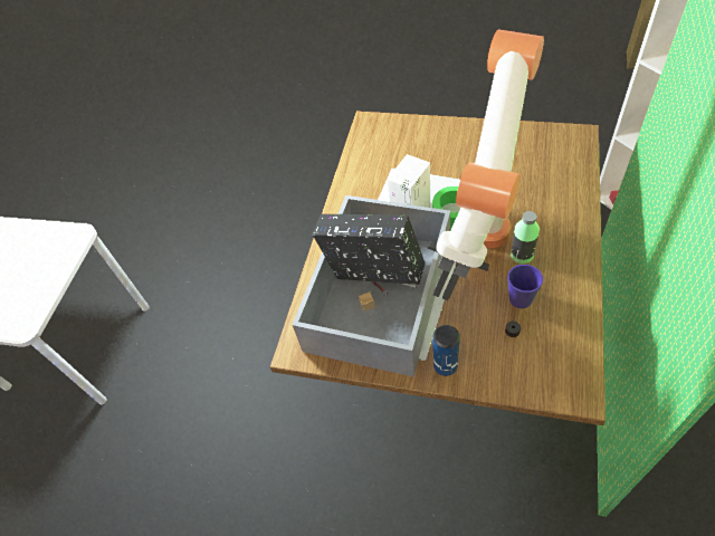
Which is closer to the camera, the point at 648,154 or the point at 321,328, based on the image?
the point at 321,328

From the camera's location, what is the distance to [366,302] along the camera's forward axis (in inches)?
52.90

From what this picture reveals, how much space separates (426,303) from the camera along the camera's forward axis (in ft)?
4.054

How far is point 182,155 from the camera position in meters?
2.714

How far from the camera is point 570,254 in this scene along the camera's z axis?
4.605 feet

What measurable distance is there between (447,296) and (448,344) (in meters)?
0.098

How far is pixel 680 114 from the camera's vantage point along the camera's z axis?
1294mm

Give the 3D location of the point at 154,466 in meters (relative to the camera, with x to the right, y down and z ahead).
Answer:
(-0.643, 0.629, 1.839)

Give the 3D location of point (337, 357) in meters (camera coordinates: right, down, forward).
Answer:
(-0.043, 0.200, 1.289)

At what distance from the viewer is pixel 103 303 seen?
7.377 ft

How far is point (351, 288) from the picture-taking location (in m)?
1.405

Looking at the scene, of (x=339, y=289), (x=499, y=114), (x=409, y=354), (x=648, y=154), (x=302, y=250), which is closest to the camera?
(x=499, y=114)

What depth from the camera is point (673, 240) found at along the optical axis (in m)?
1.245

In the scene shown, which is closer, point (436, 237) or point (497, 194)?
point (497, 194)

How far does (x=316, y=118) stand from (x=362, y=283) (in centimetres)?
156.3

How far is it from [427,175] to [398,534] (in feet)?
3.305

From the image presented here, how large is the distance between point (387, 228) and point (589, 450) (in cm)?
103.2
